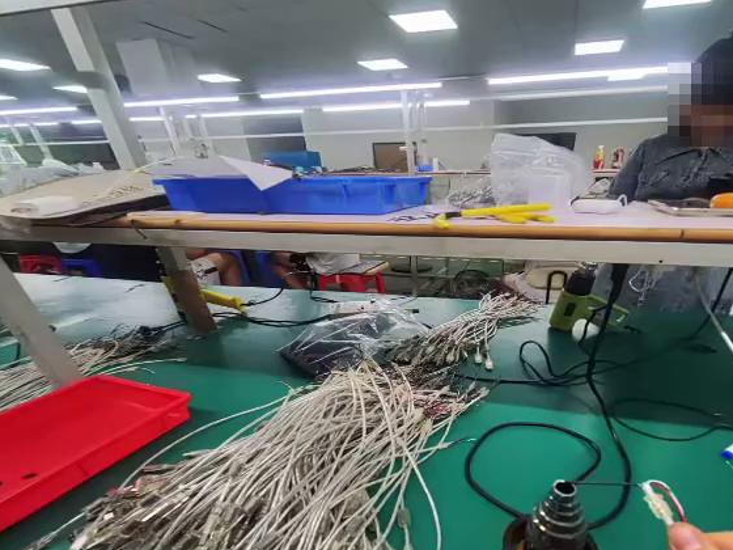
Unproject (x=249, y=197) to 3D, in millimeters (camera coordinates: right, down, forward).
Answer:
(-158, -140, 652)

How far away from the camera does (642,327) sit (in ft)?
3.229

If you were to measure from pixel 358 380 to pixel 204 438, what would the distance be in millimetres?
278

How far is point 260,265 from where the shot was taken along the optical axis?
255.8 centimetres

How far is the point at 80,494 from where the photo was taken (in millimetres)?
592

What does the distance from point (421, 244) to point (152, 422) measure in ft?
1.916

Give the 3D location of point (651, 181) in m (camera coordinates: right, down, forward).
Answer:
(0.754, -0.330, 1.035)

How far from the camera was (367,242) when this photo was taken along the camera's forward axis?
500mm

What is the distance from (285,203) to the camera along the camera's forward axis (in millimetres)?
631

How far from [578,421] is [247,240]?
0.625 m

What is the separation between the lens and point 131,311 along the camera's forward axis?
137.9cm

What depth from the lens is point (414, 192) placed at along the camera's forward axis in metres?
0.707

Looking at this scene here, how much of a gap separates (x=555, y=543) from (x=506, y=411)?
18.78 inches

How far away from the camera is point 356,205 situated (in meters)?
0.591

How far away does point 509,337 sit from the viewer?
3.177 ft

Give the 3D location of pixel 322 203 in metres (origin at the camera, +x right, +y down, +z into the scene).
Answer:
(-0.053, -0.124, 0.606)
